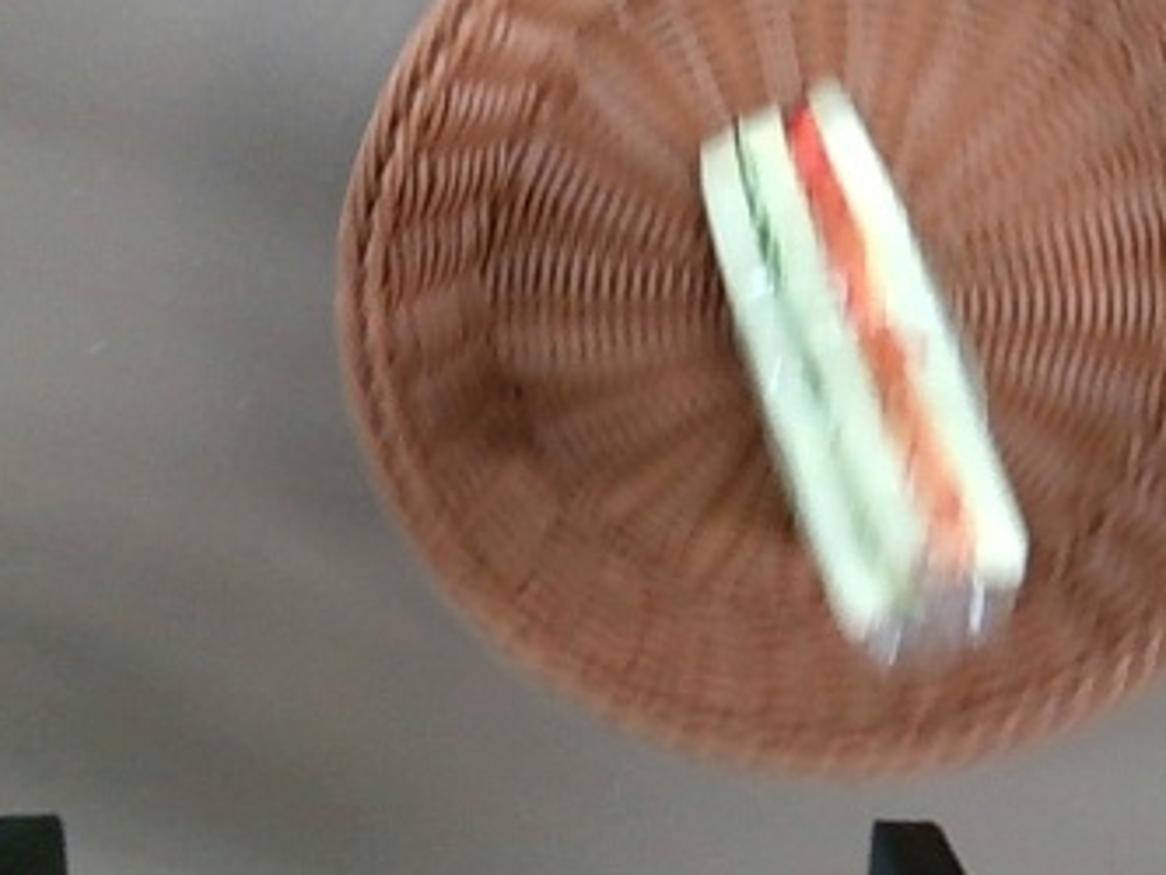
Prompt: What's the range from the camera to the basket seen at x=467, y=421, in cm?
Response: approx. 43.4 centimetres

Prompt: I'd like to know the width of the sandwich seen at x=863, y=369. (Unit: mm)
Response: approx. 55 millimetres

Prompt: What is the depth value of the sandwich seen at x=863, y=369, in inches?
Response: approx. 13.8 inches

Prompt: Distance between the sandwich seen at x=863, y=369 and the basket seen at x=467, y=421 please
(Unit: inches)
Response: approx. 5.4 inches

